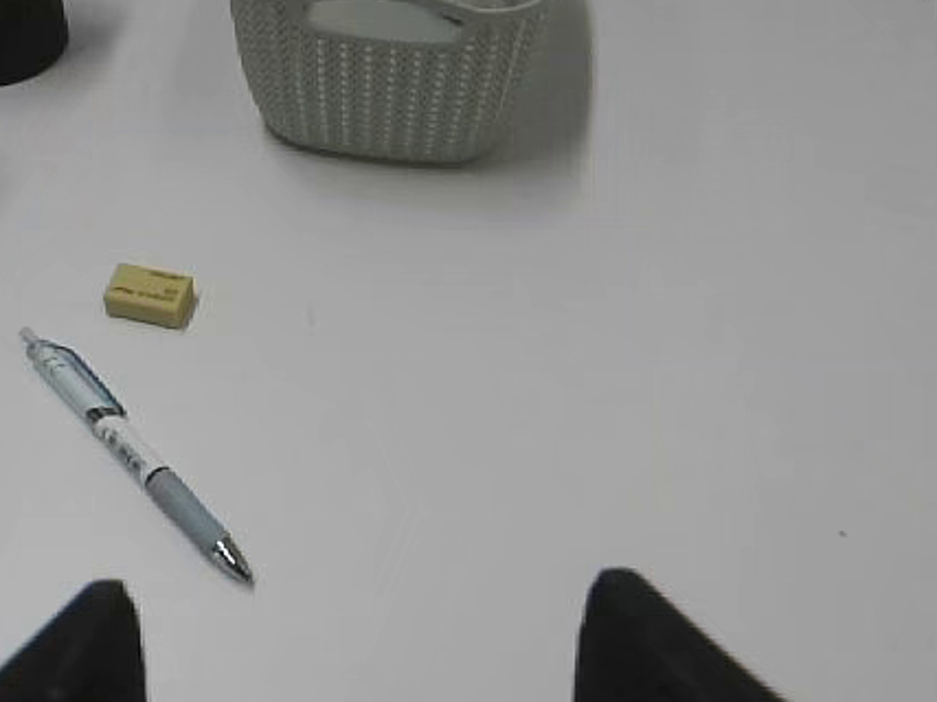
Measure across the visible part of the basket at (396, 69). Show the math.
Actual size ~ 13.3 cm
Edges: (240, 59), (538, 59)
Apparent size = 538 - 240 = 298 px
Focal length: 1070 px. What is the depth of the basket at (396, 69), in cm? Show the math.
Distance = focal length * actual size / apparent size = 1070 * 13.3 / 298 = 47.8 cm
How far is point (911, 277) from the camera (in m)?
0.48
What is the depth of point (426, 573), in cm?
37.8
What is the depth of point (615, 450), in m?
0.41
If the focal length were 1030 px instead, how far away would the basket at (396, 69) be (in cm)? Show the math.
Distance = focal length * actual size / apparent size = 1030 * 13.3 / 298 = 46.0 cm
